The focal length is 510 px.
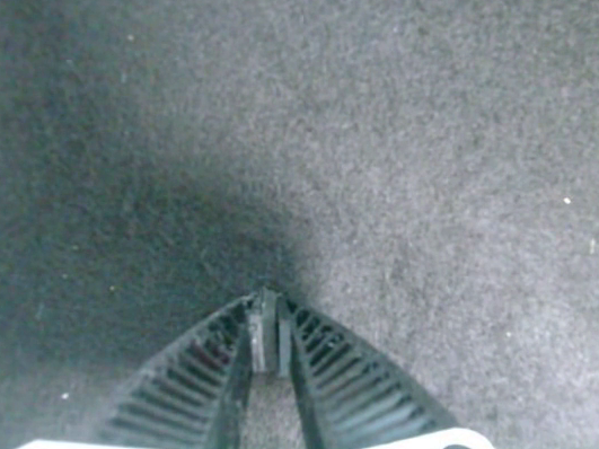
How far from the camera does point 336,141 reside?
14.0 cm

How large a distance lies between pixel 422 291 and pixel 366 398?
0.06 m

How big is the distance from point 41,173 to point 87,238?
2.1cm

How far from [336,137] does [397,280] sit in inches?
1.74

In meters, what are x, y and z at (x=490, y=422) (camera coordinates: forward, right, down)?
(0.148, 0.056, 0.058)

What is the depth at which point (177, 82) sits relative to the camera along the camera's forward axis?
13.7cm

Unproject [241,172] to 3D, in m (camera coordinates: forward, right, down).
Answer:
(0.140, -0.016, -0.014)

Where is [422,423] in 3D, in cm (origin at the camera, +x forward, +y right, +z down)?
(8.9, 2.2, 3.5)

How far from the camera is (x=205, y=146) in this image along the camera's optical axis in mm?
139

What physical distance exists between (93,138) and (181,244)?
36mm

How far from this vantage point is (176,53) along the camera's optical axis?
0.447ft

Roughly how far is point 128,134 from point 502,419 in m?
0.13

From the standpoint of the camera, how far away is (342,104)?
13.9cm

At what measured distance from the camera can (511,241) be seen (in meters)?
0.14

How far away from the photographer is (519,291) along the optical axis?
0.476ft

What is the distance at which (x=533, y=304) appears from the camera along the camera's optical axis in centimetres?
14.5

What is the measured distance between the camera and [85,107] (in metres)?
0.14
